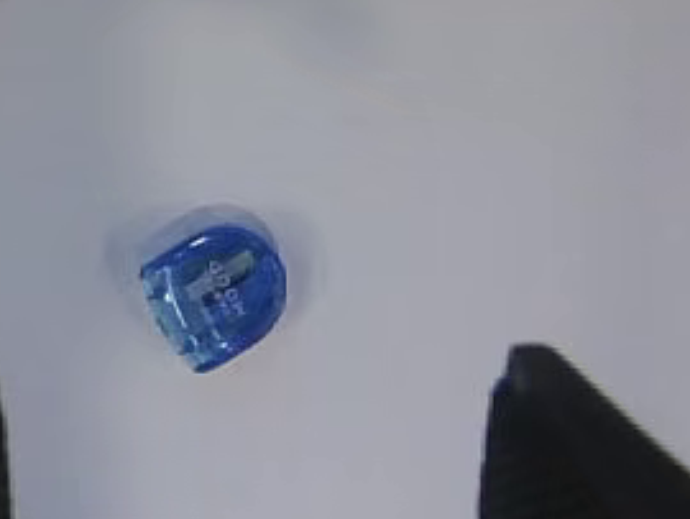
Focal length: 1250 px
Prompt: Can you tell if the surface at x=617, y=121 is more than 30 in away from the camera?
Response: Nope.

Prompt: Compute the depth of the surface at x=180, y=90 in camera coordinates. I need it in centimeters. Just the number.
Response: 37.7

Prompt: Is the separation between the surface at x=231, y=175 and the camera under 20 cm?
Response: Nope.

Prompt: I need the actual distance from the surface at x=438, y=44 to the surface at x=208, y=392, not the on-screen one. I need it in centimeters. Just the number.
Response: 12.7

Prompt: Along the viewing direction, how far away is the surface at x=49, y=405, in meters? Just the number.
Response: 0.378

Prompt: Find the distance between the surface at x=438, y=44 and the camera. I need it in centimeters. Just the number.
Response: 38.3

